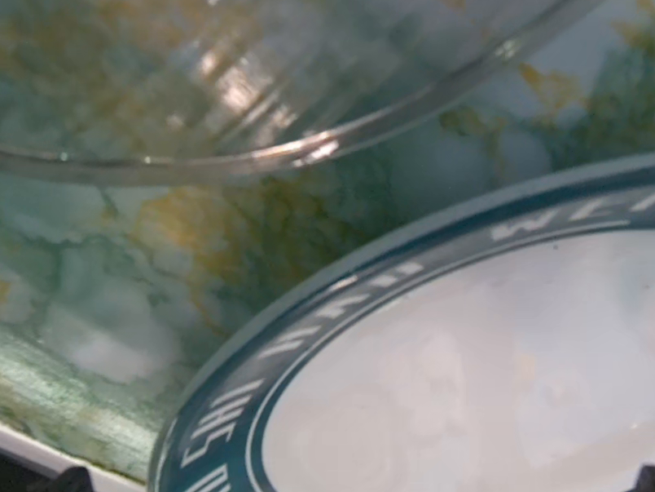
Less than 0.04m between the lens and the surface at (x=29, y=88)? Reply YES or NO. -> NO
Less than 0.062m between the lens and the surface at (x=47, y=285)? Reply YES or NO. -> NO
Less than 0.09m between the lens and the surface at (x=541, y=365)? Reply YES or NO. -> NO
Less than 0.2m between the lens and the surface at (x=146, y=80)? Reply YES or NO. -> YES
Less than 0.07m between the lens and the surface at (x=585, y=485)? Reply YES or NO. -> NO
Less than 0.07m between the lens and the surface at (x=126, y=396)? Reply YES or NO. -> NO
